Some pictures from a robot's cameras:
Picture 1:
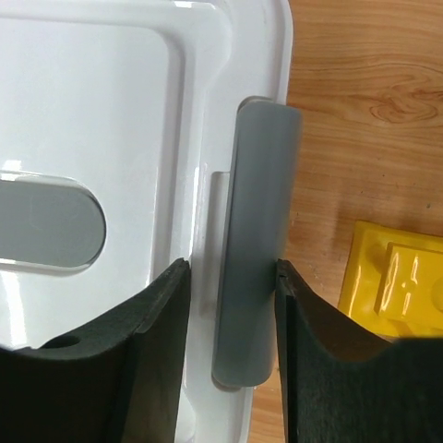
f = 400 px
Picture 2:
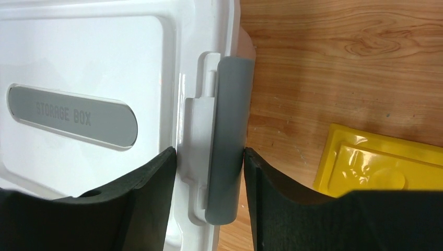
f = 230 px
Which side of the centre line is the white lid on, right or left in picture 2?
left

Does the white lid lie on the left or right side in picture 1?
left

